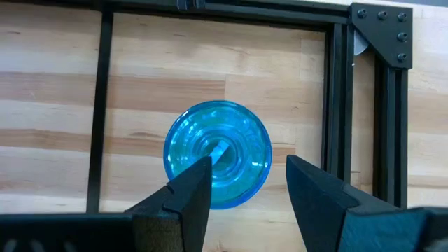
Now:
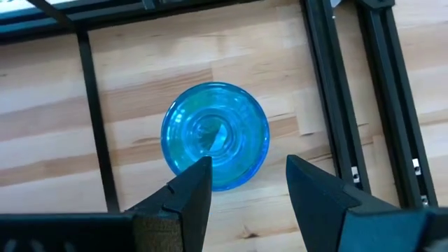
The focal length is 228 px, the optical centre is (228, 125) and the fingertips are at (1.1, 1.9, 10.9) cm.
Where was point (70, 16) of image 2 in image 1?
out of view
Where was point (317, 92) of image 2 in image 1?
[320, 130]
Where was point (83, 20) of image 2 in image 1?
[114, 2]
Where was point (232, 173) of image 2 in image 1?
[229, 194]
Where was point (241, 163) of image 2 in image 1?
[239, 186]
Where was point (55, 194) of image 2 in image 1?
[37, 167]
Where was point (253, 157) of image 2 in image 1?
[251, 181]
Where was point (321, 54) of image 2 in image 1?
[333, 95]
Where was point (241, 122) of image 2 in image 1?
[246, 145]
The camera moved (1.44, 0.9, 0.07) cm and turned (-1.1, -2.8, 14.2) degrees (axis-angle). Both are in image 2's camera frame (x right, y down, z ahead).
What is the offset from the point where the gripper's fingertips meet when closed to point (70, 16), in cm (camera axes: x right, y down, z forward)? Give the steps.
Same point in image 1: out of view, so can't triangulate
Estimated depth ≈ 21.4 cm
Right of the camera ≈ -15.1 cm
Down from the camera ≈ -10.4 cm
Offset = (right, down, depth) - fingertips = (-15.1, -10.4, 21.4) - (1.1, 1.9, 10.9) = (-16.2, -12.3, 10.5) cm
If I closed now, would that point be between the fingertips? no
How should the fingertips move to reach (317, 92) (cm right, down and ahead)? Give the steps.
Same point in image 1: (320, 130)
Lens distortion: small
Without the rotation = (320, 130) rotated by (1.1, 2.8, -14.2) degrees = (331, 101)
Disparity in x = 331 - 317 = 14 px
Pixels from centre = 331 - 228 = 103 px
Depth = (focal length · move right - pixels from centre · move ahead) / disparity = (228 · 1.44 - 103 · 0.07) / 14 = (328.32 - 7.21) / 14 = 321.11 / 14 = 22.9 cm
Right of the camera = (x - centre x) · depth / focal length = (317 - 228) · 22.9 / 228 = 8.9 cm
Down from the camera = (y - centre y) · depth / focal length = (92 - 125) · 22.9 / 228 = -3.3 cm
Offset = (right, down, depth) - fingertips = (8.9, -3.3, 22.9) - (1.1, 1.9, 10.9) = (7.8, -5.2, 12.0) cm
If I closed now, would that point be between the fingertips? no
